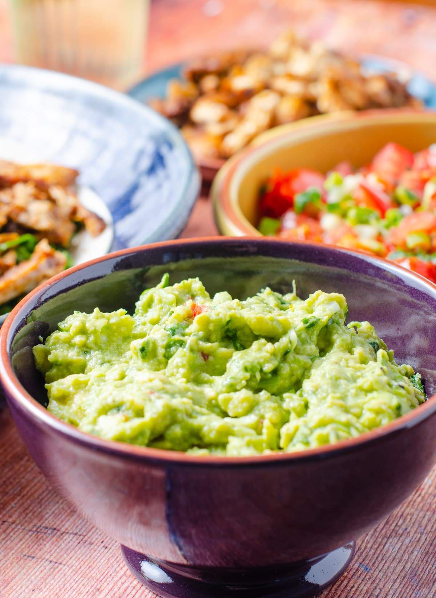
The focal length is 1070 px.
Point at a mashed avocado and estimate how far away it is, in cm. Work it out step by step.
Location: (225, 373)
Edge pixels: (36, 364), (420, 379)
Apparent size = sqrt((420 - 36)^2 + (379 - 364)^2) = 384 px
Physical size ≈ 11.0 cm
Distance from the camera = focal length * physical size / apparent size = 1070 * 11.0 / 384 = 30.7 cm
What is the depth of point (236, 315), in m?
0.311
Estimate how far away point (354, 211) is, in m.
0.447
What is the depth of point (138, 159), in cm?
44.4
